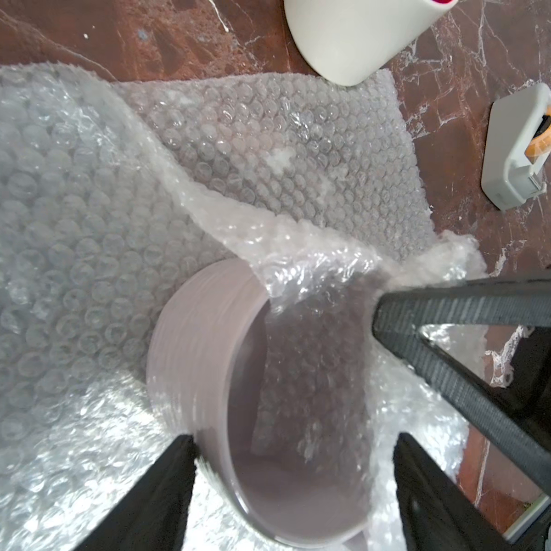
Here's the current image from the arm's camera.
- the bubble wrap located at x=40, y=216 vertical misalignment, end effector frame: 4.7 centimeters up
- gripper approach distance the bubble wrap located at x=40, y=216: 7.0 centimeters
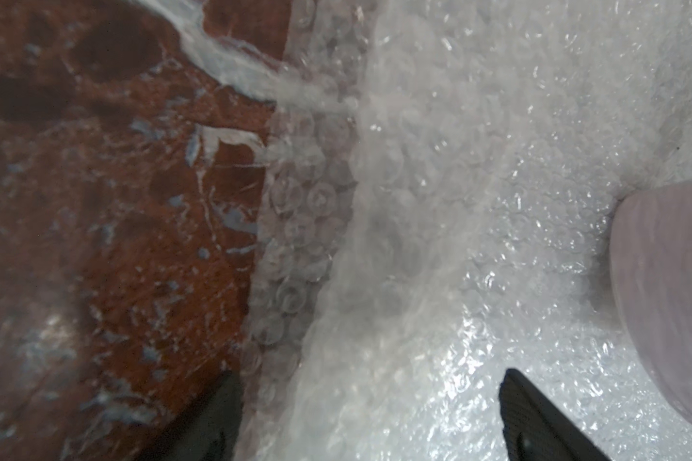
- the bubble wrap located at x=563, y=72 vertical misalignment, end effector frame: 7.1 centimeters up
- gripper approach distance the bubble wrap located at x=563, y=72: 8.4 centimeters
